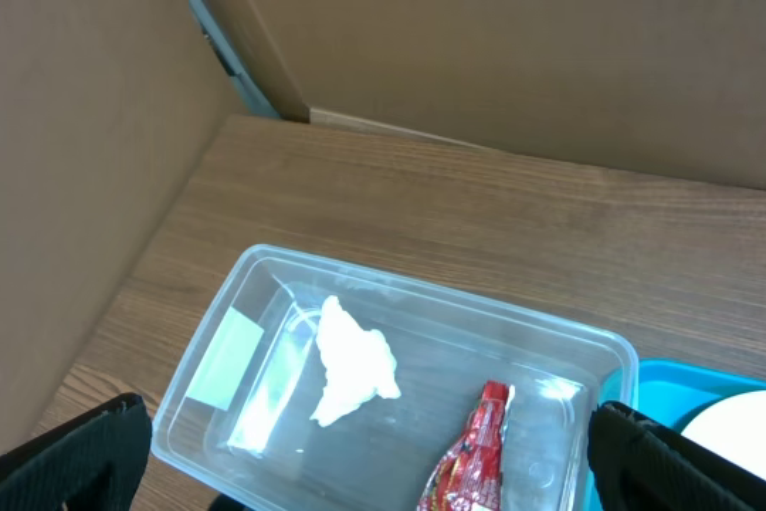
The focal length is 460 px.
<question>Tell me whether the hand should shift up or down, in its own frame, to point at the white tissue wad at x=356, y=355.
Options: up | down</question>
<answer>down</answer>
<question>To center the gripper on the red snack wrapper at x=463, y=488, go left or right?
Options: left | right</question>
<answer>right</answer>
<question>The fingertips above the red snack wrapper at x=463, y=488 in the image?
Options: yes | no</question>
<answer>yes</answer>
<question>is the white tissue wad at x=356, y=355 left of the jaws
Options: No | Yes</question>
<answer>Yes</answer>
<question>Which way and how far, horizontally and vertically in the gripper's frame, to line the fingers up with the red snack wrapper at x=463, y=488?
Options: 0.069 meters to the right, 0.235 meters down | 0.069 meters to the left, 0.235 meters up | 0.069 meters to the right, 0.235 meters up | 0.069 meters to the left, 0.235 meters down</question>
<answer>0.069 meters to the right, 0.235 meters down</answer>
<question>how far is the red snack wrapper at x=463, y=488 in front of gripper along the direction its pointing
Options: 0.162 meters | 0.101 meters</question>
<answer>0.162 meters</answer>
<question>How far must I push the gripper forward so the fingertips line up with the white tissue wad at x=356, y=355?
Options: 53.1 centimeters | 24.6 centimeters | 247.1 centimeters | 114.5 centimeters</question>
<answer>24.6 centimeters</answer>
